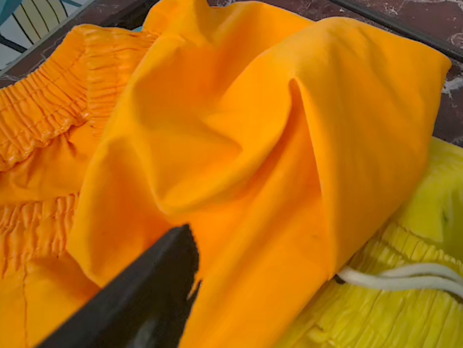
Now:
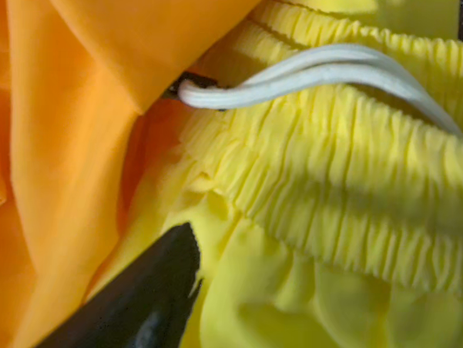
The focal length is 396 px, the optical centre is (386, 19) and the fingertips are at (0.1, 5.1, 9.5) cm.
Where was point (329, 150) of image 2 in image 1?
[426, 329]
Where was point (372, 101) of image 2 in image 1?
[461, 305]
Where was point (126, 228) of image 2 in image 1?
out of view
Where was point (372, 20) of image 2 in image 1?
[440, 247]
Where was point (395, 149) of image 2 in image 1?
out of view
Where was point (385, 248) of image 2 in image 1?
out of view
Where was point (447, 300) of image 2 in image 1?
out of view
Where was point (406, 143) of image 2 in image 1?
out of view
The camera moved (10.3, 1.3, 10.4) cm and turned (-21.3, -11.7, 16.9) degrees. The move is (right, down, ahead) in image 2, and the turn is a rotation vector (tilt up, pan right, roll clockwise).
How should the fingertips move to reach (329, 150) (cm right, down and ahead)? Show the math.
Same point in image 1: (426, 329)
Lens distortion: small
Corrected for the turn = (426, 329) rotated by (21.3, 11.7, -16.9) degrees = (555, 119)
Parallax in x = 555 - 329 = 226 px
Pixels from centre = 555 - 386 = 169 px
Depth = (focal length * move right - pixels from centre * move ahead) / parallax = (396 * 10.3 - 169 * 10.4) / 226 = (4078.8 - 1757.6) / 226 = 2321.2 / 226 = 10.3 cm
Right of the camera ~ -1.5 cm
Down from the camera ~ 3.2 cm
From the fingertips = (right, down, depth) - fingertips = (-1.5, 3.2, 10.3) - (0.1, 5.1, 9.5) = (-1.6, -1.9, 0.8) cm
Would the fingertips close on that exact spot? no
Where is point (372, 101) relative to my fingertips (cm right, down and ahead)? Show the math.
Same point in image 1: (461, 305)
Lens distortion: small
Corrected for the turn = (461, 305) rotated by (21.3, 11.7, -16.9) degrees = (584, 95)
Parallax in x = 584 - 372 = 212 px
Pixels from centre = 584 - 386 = 198 px
Depth = (focal length * move right - pixels from centre * move ahead) / parallax = (396 * 10.3 - 198 * 10.4) / 212 = (4078.8 - 2059.2) / 212 = 2019.6 / 212 = 9.5 cm
Right of the camera ~ -0.4 cm
Down from the camera ~ 1.8 cm
From the fingertips = (right, down, depth) - fingertips = (-0.4, 1.8, 9.5) - (0.1, 5.1, 9.5) = (-0.5, -3.3, 0.0) cm
Would the fingertips close on that exact spot? no
